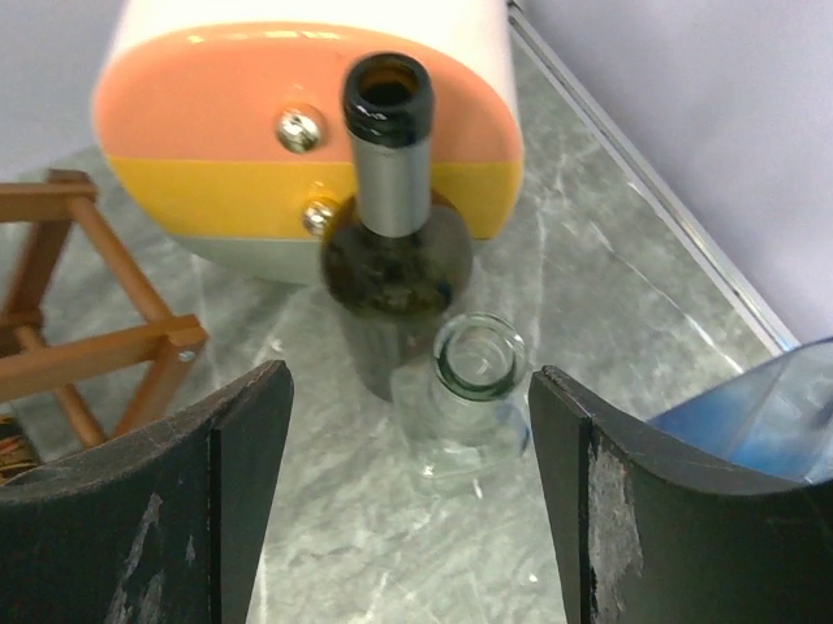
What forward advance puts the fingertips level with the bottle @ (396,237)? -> 8.8 centimeters
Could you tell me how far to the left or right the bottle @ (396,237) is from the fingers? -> 0.9 centimeters left
